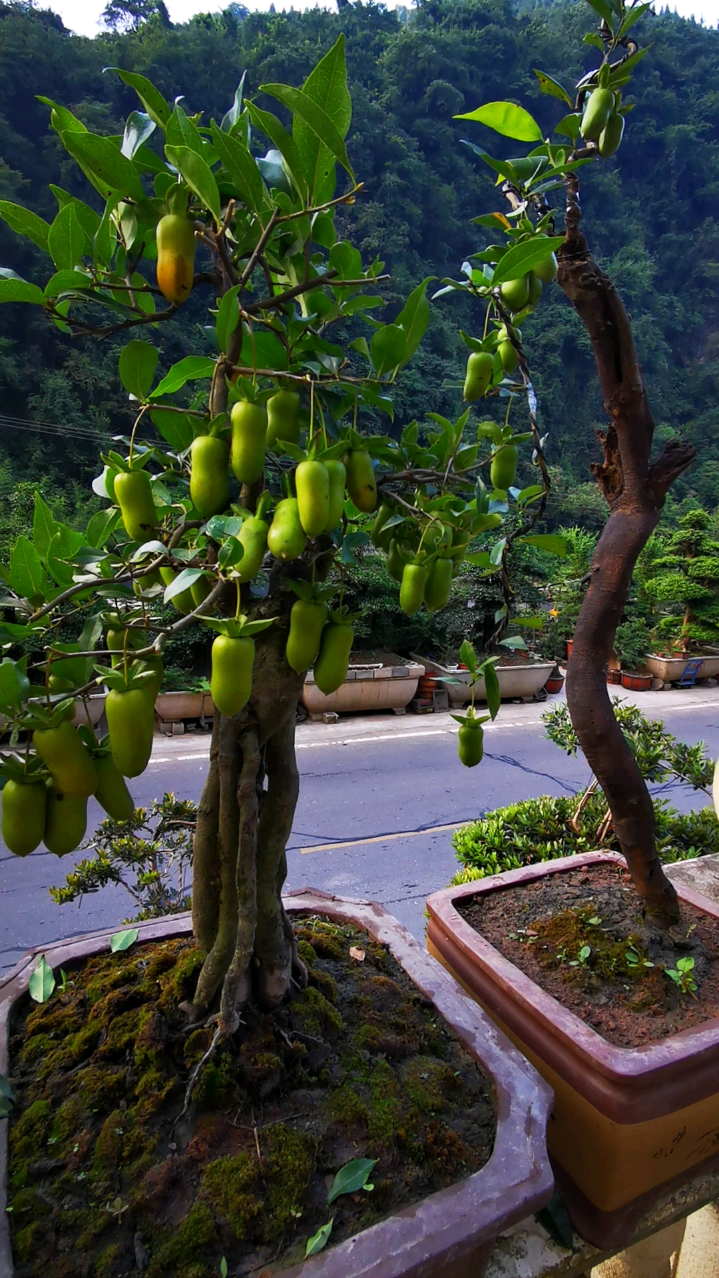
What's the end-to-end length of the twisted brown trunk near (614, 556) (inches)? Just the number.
23.3

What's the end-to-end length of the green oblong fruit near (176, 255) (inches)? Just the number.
1.6

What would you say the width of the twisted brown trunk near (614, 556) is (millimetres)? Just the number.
33

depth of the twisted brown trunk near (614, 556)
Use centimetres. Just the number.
65.2

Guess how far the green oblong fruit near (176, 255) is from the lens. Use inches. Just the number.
14.1

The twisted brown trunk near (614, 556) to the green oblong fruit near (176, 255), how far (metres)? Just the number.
0.419

